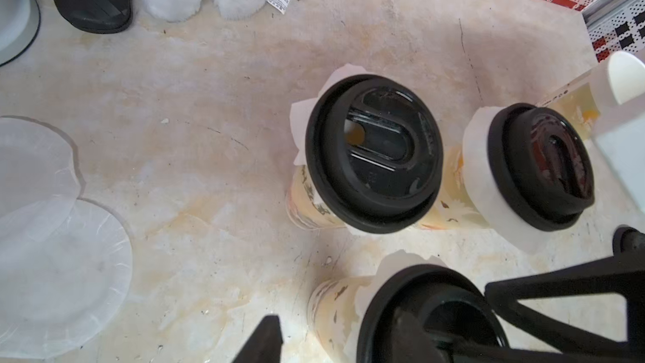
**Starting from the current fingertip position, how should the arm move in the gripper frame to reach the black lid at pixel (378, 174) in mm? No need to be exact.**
right 22 mm; up 17 mm; forward 71 mm

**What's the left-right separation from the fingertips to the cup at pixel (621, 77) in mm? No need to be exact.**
right 294 mm

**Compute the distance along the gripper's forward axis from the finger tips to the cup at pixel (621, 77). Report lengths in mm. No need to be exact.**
239 mm

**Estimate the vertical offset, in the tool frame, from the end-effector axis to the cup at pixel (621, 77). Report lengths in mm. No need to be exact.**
up 32 mm

